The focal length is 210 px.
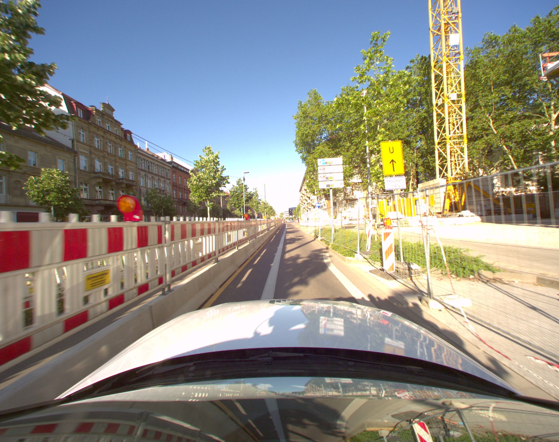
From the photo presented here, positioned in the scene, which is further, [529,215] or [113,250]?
[529,215]

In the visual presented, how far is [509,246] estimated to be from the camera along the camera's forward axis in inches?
314

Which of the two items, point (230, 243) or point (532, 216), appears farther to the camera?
point (532, 216)

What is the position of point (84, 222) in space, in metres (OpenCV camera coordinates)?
(-30.12, 0.46, 31.70)

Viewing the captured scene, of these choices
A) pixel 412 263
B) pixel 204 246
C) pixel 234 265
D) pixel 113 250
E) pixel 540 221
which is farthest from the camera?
pixel 540 221

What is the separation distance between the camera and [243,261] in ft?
24.7

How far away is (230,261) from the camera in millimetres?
6315

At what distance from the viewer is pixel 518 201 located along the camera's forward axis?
2186 cm

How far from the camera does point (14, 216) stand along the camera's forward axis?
22.6 m

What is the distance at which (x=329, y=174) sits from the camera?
50.8ft

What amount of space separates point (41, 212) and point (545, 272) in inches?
1576

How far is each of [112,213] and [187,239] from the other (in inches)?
1645

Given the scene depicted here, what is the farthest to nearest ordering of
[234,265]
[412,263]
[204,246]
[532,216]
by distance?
[532,216] > [234,265] > [412,263] > [204,246]

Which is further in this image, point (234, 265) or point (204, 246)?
point (234, 265)

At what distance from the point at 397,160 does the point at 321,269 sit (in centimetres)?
370

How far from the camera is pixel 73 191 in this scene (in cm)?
1343

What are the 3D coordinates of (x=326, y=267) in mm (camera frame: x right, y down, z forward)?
(1389, 1523, 6808)

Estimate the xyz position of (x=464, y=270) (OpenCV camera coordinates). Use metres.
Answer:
(4.29, 1.19, 4.97)

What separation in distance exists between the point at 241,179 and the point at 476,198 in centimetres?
2553

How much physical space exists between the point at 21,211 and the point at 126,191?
11602 millimetres

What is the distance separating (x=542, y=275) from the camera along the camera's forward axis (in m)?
4.19

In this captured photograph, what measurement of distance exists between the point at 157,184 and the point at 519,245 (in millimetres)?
55606

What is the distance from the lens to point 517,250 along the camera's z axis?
7.01 metres
